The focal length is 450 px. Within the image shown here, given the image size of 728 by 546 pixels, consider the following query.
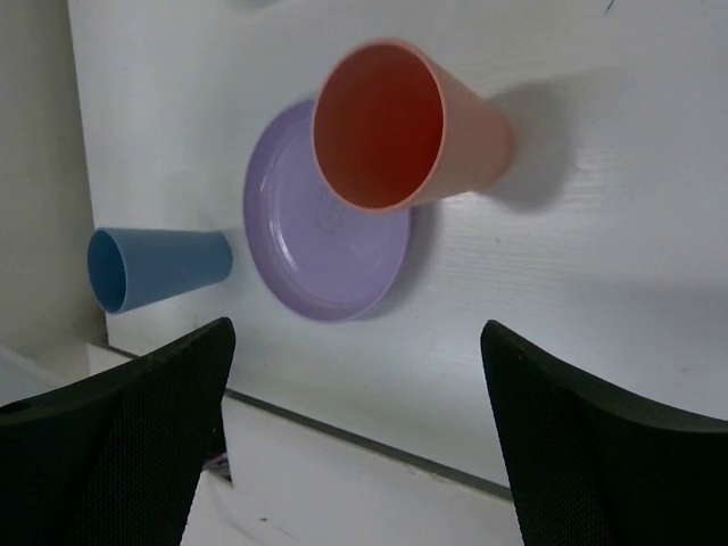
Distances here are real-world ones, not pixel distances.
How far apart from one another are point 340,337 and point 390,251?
10.7cm

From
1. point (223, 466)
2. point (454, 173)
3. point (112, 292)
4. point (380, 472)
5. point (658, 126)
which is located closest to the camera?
point (454, 173)

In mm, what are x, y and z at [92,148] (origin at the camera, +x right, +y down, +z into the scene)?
(-440, -190, 690)

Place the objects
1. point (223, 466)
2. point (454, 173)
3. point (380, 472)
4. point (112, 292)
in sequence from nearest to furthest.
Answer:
point (454, 173)
point (380, 472)
point (112, 292)
point (223, 466)

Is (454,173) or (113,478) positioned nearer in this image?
(113,478)

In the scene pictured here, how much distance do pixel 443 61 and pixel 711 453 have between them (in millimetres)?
339

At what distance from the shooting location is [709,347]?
262mm

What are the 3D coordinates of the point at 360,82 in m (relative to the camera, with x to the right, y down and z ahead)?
(-0.008, -0.106, 0.251)

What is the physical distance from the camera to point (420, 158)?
31.2 cm

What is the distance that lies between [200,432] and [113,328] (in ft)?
2.40

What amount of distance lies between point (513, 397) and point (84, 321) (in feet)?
2.83

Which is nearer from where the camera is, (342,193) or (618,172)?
(342,193)

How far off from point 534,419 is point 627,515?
1.31 inches

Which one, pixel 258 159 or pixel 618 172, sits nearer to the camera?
pixel 618 172

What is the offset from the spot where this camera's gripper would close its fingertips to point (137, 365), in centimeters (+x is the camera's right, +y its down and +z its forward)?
(-4.8, 0.3, -4.9)

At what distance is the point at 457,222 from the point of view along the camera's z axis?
0.35 metres

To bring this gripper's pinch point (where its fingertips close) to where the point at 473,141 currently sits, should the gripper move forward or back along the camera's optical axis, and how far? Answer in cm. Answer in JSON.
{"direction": "forward", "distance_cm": 9.0}

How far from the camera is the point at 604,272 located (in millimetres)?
290

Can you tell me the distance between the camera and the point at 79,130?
75.1 centimetres

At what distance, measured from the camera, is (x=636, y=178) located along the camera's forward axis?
27.2cm

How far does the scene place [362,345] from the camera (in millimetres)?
420

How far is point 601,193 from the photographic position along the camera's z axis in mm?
285

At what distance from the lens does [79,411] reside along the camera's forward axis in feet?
0.24

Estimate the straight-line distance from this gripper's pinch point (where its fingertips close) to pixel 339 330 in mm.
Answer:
291

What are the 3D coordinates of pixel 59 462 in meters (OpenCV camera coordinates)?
(-0.048, 0.029, 0.067)

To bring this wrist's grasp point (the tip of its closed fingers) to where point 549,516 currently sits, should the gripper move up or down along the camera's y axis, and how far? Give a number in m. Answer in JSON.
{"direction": "down", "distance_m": 0.031}

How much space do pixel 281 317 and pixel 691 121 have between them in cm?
38.9
